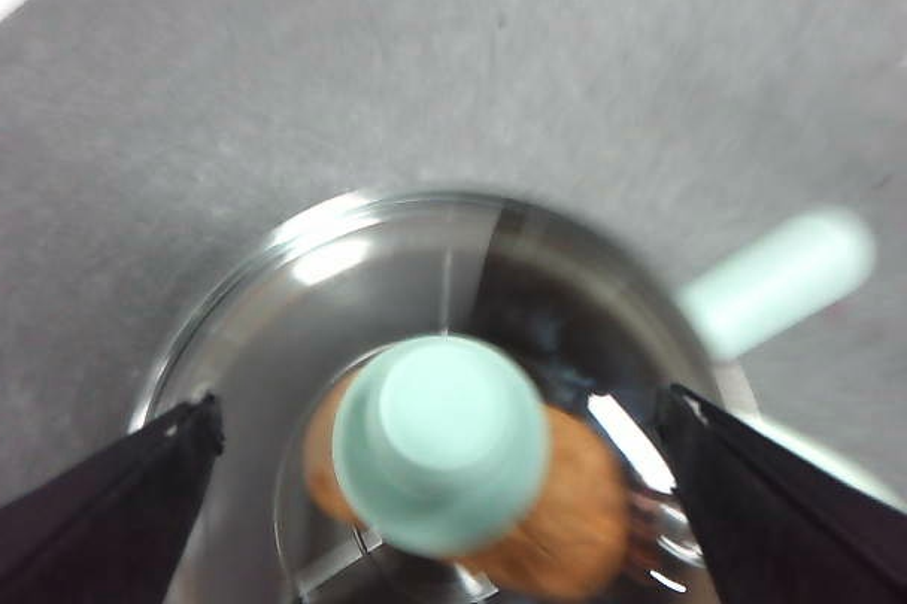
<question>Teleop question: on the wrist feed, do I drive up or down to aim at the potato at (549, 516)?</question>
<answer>Down</answer>
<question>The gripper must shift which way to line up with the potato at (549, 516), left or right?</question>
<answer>Right</answer>
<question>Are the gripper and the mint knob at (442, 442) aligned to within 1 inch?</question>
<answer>Yes</answer>
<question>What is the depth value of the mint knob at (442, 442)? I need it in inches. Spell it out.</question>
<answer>Five inches</answer>
